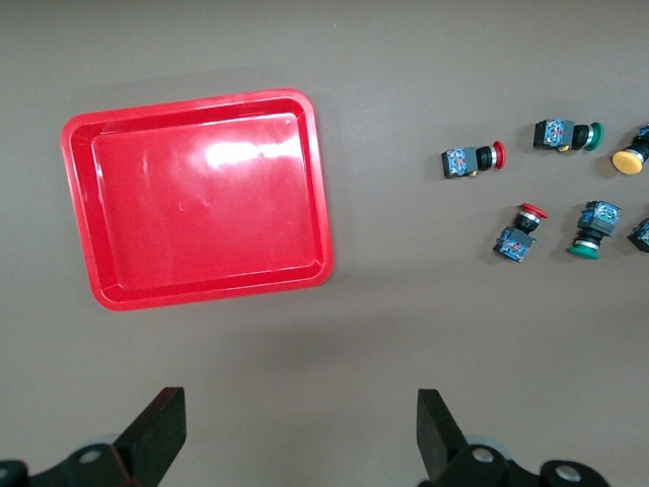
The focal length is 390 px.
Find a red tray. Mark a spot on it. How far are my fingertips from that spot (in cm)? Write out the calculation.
Where the fingertips would meet: pixel (303, 396), depth ≈ 16.4 cm
Red tray: pixel (198, 198), depth ≈ 54.3 cm
Forward = object depth - fingertip depth = 54.3 - 16.4 = 37.9 cm
Right of the fingertips ≈ -16.9 cm
Down from the fingertips ≈ -13.1 cm
Total distance = √(forward² + right² + down²) = √(37.9² + (-16.9)² + (-13.1)²) = 43.5 cm
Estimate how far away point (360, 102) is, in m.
0.534
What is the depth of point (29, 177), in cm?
53.4
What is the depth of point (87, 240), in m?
0.520
